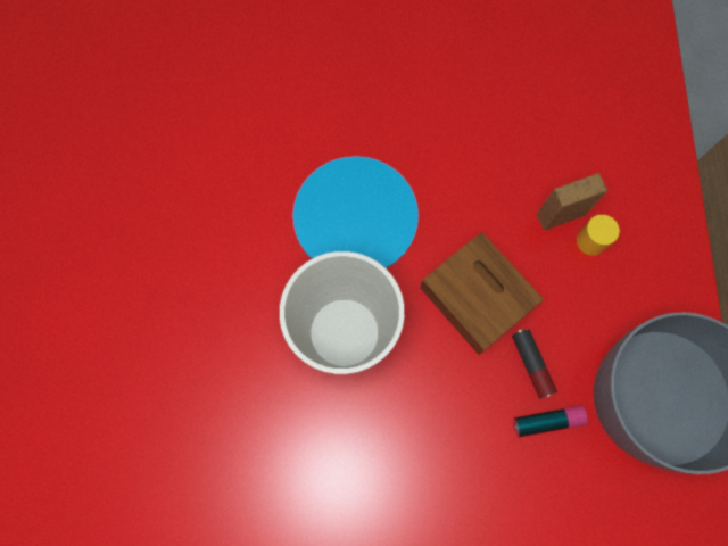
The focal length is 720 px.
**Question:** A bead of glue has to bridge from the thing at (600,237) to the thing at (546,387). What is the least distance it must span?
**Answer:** 7.7cm

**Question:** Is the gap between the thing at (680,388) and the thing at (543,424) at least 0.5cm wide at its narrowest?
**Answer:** yes

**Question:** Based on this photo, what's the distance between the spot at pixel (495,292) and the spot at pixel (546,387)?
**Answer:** 7.6cm

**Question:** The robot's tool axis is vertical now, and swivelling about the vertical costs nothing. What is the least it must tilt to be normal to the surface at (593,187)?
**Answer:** 1°

